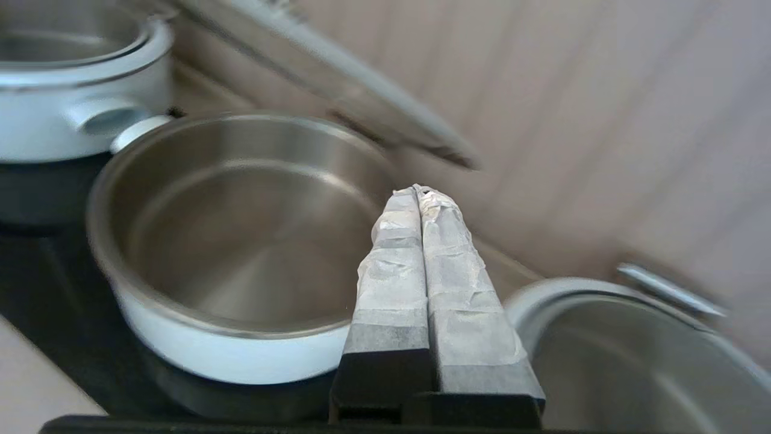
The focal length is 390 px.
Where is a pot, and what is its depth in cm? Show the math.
Position in the image: (241, 242)
Edges: (175, 401), (269, 114)
Apparent size = sqrt((269 - 175)^2 + (401 - 114)^2) = 302 px
Physical size: about 34.3 cm
Distance = focal length * physical size / apparent size = 390 * 34.3 / 302 = 44.3 cm
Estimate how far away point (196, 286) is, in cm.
42.2
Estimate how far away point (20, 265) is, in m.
0.405
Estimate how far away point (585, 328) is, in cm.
43.2
